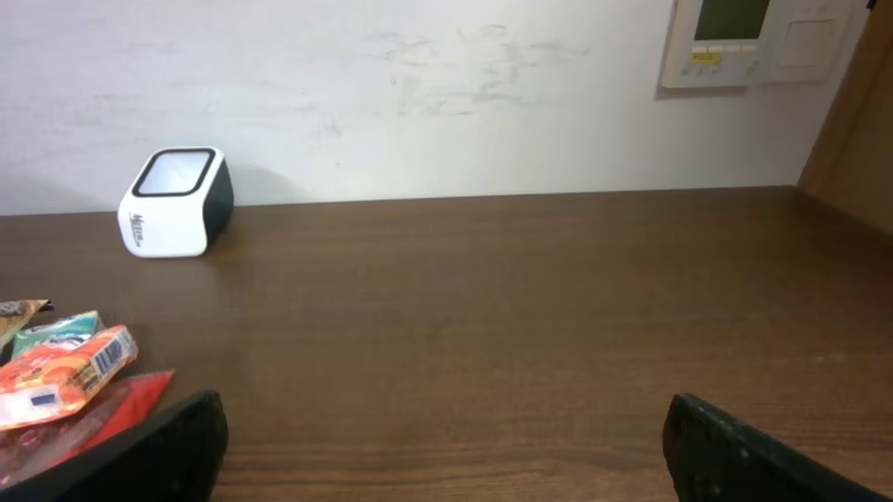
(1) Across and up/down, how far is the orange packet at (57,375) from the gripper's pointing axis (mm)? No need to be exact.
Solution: left: 213 millimeters, down: 96 millimeters
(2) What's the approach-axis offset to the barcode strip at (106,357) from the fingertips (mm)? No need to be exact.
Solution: 154 millimeters
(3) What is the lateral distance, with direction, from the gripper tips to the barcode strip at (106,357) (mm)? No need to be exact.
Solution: left: 211 millimeters
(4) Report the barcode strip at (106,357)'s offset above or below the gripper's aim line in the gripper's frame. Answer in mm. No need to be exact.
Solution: down: 107 millimeters
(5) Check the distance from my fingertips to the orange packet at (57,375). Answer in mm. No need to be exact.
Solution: 264 millimeters
